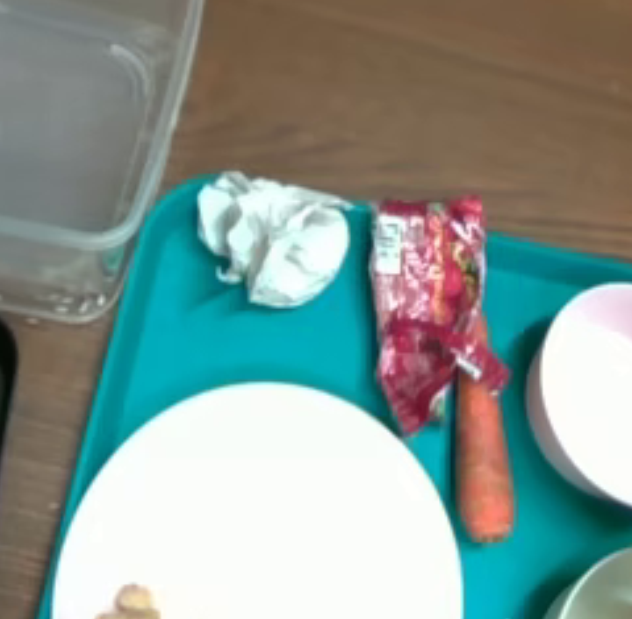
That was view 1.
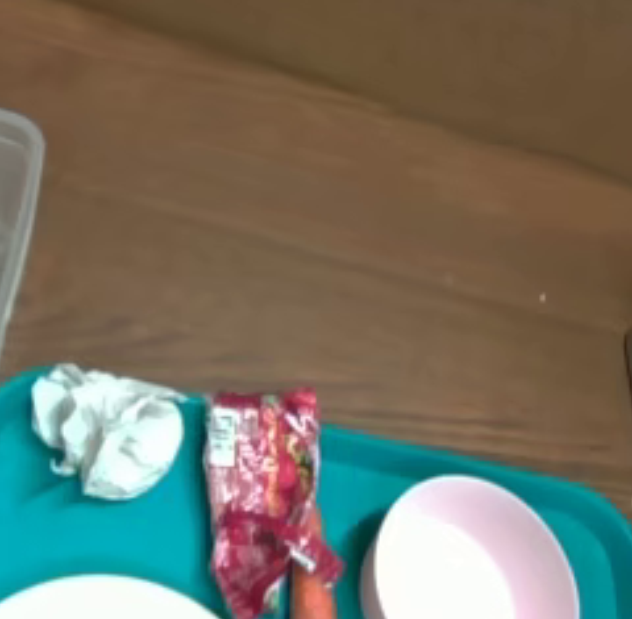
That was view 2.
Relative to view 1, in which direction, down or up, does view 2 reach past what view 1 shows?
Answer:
up
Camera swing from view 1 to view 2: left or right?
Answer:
right
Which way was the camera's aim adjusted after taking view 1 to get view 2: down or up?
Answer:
up
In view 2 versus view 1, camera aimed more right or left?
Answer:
right
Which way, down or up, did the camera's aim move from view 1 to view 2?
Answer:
up
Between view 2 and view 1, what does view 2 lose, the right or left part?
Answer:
left
